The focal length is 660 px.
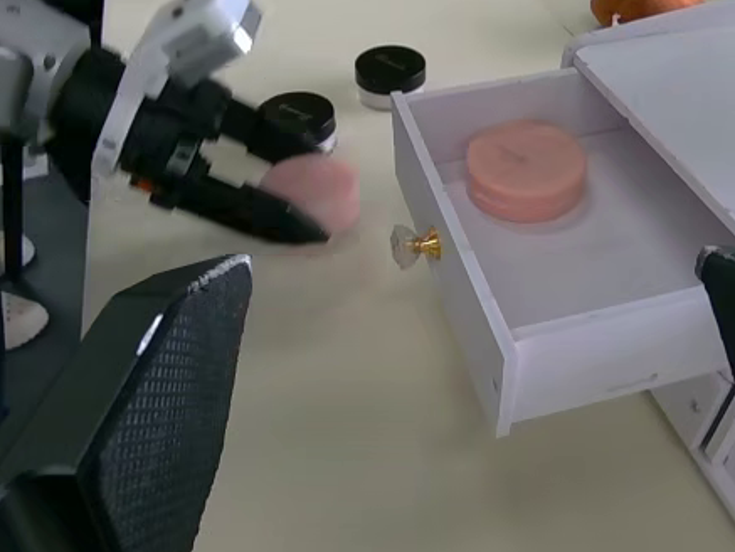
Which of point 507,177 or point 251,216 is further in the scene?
point 251,216

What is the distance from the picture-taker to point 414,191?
11.15 inches

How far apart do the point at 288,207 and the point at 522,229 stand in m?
0.125

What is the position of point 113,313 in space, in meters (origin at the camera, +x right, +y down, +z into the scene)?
(-0.027, 0.004, 0.074)

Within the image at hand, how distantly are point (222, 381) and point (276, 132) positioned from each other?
322mm

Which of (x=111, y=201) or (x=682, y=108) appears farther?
(x=111, y=201)

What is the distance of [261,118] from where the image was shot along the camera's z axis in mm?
391

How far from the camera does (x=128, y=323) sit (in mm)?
72

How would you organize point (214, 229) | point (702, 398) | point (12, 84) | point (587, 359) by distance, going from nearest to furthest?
1. point (587, 359)
2. point (702, 398)
3. point (12, 84)
4. point (214, 229)

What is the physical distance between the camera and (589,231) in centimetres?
28.2

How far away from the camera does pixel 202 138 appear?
323 millimetres

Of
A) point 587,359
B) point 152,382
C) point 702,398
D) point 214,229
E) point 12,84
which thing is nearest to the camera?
point 152,382

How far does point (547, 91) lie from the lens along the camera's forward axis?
0.305 m

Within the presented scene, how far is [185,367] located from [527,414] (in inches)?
6.96

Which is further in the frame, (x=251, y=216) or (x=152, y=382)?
(x=251, y=216)

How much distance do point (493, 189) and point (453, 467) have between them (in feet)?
0.392

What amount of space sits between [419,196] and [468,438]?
10.9 cm

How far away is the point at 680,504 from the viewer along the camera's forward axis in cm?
26.6

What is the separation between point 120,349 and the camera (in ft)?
0.223

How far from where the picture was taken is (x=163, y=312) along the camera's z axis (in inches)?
2.84

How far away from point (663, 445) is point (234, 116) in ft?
0.920

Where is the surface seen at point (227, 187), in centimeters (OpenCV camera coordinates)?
(-6.9, -4.5, 33.2)

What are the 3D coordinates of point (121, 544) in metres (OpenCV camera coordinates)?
(-0.023, 0.025, 0.064)
